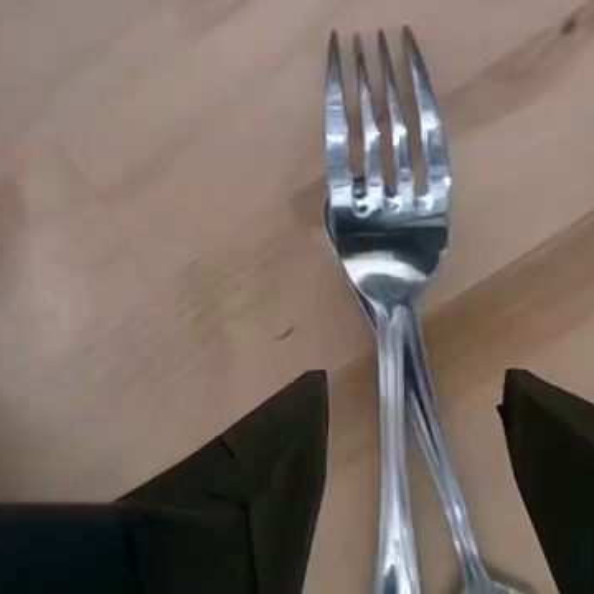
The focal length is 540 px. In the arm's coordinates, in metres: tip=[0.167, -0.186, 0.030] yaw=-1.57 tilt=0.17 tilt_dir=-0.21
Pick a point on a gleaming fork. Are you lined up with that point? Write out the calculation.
Gleaming fork: at (390, 251)
Where the gripper would land: (398, 352)
Gap right in the picture ≈ -0.002 m
Gap up in the picture ≈ 0.027 m
Picture right, in the arm's axes = (cos(yaw), sin(yaw)) = (cos(-1.57), sin(-1.57)) = (0.001, -1.000)
Picture up, in the arm's axes = (-sin(yaw), cos(yaw)) = (1.000, 0.001)
Move = gap right · picture right + gap up · picture up = -0.002 · (0.001, -1.000) + 0.027 · (1.000, 0.001) = (0.027, 0.002) m
New position = tip + move = (0.167, -0.186) + (0.027, 0.002) = (0.194, -0.184) m
Length of the move = √(0.027² + 0.002²) = 0.027 m
Lined up (within 0.02 m)? 0.027 ≥ 0.02, so no
